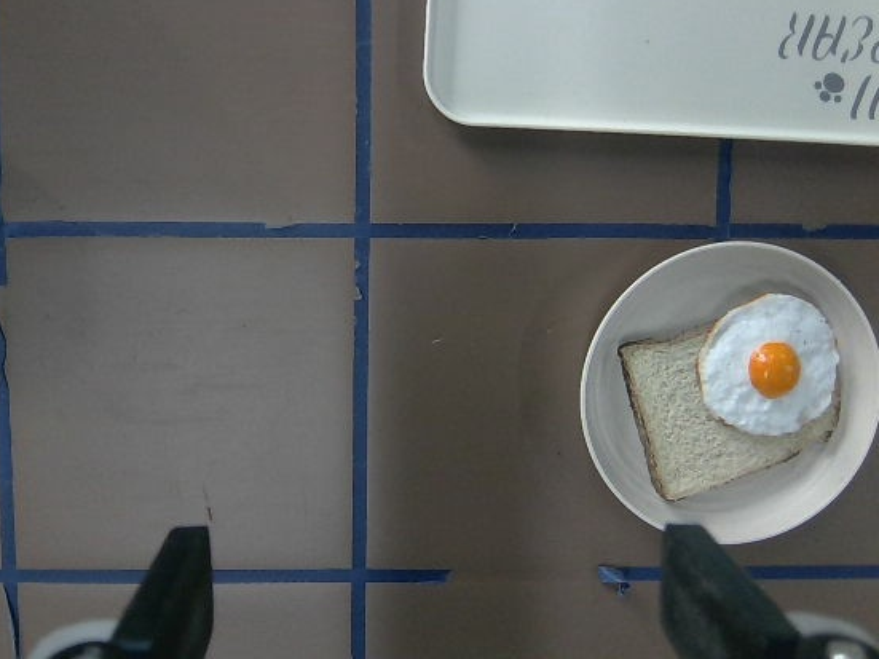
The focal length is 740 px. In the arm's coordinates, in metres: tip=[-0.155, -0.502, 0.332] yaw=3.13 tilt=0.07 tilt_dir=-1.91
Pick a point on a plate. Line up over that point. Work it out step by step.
Plate: at (608, 422)
Where the gripper would land: (384, 342)
Error right in the image ≈ 0.148 m
Error up in the image ≈ -0.055 m
Image right, in the arm's axes = (cos(yaw), sin(yaw)) = (cos(3.13), sin(3.13)) = (-1.000, 0.012)
Image up, in the arm's axes = (-sin(yaw), cos(yaw)) = (-0.012, -1.000)
Move = error right * image right + error up * image up = 0.148 * (-1.000, 0.012) + (-0.055) * (-0.012, -1.000) = (-0.147, 0.057) m
New position = tip + move = (-0.155, -0.502) + (-0.147, 0.057) = (-0.302, -0.445) m
Length of the move = sqrt((-0.147)^2 + 0.057^2) = 0.158 m
Lined up already (within 0.02 m)? 0.158 >= 0.02, so no
